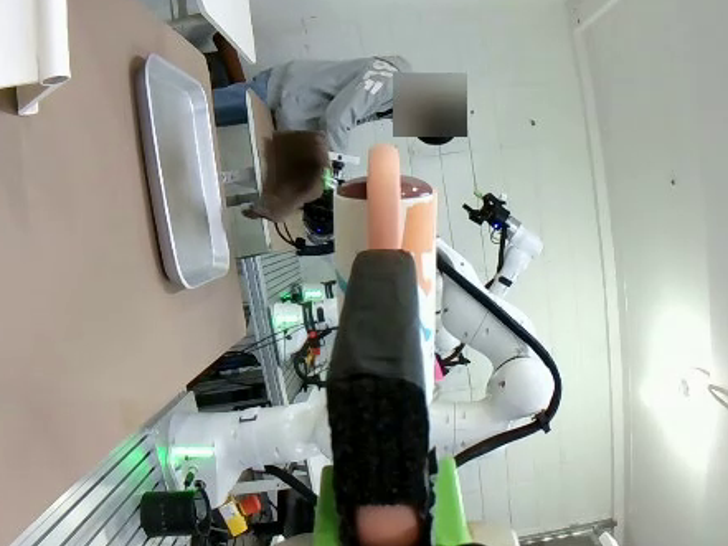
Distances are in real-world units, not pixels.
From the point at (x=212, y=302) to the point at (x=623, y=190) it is 3.37 metres.
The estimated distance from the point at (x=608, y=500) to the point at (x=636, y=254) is 2.19 metres.
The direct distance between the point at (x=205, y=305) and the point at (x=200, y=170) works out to 0.26 metres.
